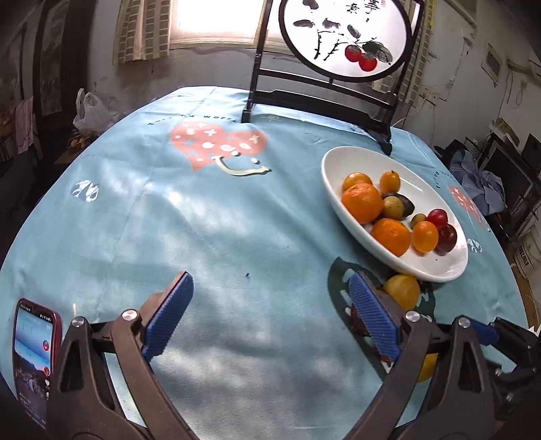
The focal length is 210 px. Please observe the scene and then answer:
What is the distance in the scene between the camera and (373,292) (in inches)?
3.46

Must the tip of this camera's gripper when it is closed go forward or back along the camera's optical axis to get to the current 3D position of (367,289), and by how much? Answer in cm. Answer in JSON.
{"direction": "back", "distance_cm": 3.8}

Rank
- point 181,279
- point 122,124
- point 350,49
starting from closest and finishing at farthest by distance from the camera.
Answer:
point 181,279 < point 122,124 < point 350,49

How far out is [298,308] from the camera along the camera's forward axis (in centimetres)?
15.4

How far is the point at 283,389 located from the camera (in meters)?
0.11

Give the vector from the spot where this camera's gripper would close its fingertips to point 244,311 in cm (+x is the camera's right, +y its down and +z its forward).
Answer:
(-2.0, 3.9, 1.5)

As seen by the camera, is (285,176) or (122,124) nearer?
(285,176)

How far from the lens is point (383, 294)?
0.09 m

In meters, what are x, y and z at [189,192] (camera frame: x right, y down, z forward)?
(-0.090, -0.025, 0.217)

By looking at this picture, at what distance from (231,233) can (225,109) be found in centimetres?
35.4

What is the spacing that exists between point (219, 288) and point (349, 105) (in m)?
1.14

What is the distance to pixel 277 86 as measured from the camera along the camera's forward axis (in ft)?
3.02

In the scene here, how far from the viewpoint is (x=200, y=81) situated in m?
0.89

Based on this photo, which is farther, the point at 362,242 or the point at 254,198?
the point at 254,198

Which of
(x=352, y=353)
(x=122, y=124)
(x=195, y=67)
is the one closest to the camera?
(x=352, y=353)

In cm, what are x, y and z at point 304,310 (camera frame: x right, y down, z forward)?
(2.7, 7.7, 15.5)

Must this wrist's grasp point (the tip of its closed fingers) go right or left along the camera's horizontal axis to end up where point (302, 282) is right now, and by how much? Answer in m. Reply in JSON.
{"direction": "right", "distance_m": 0.028}

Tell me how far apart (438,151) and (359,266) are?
1.33 metres

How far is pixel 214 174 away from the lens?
0.25m

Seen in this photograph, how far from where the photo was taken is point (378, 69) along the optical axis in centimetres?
33.8

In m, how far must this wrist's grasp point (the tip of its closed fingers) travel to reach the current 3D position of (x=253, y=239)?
0.07

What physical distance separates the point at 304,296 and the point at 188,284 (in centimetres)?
9.9

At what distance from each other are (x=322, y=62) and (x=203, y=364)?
53.9 cm

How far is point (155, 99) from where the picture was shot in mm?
924

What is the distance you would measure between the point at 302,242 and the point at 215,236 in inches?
3.29

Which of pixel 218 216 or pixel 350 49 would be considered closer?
pixel 218 216

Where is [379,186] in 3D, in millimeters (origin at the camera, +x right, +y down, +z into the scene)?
(167, -43, 285)
